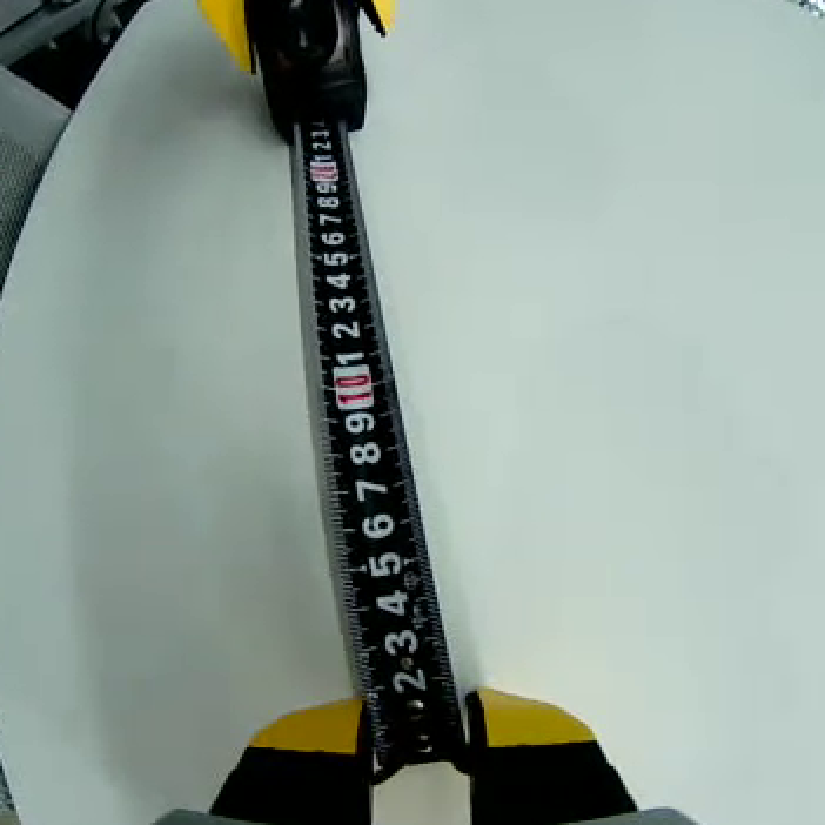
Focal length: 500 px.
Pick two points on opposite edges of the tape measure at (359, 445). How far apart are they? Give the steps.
Actual size ≈ 2.2 cm
Endpoints: (321, 453), (404, 436)
Size in pixels = √((404 − 321)² + (453 − 436)²) = 85 px
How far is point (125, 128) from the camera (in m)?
0.207
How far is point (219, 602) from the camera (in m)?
0.137
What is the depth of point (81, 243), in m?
0.181
